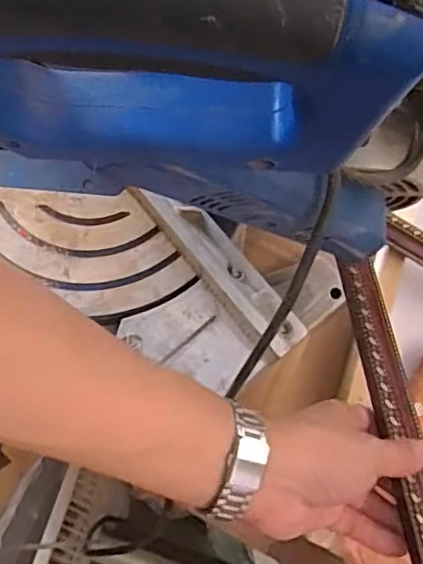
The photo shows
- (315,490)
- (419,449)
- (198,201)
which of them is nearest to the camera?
(198,201)

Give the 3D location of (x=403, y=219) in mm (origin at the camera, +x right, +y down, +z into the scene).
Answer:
(172, -61, 542)

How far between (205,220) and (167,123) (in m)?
0.278

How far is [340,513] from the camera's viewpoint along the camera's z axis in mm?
429

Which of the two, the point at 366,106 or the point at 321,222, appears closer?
the point at 366,106

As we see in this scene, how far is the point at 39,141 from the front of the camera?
22.2cm

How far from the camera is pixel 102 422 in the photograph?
0.310m

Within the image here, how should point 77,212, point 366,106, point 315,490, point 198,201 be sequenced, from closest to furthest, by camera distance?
1. point 366,106
2. point 198,201
3. point 315,490
4. point 77,212

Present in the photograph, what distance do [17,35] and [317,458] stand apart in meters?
0.292

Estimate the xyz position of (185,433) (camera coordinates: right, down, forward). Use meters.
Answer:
(-0.015, 0.073, 0.329)

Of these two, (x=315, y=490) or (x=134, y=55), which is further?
(x=315, y=490)

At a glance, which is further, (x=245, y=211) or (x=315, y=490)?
(x=315, y=490)

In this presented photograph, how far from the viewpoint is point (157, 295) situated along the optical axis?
0.502m

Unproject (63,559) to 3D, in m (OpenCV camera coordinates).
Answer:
(-0.220, 0.386, 0.959)

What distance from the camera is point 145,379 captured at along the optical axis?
1.063 ft

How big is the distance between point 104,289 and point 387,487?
251 mm

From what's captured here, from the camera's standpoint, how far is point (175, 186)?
29.9 cm

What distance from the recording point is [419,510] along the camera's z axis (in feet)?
1.368

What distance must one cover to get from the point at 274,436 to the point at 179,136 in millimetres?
201

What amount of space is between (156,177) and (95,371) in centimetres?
10.1

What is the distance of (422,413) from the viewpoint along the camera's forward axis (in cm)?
53.0

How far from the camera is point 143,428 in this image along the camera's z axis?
1.043 feet

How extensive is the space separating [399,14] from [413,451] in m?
0.336
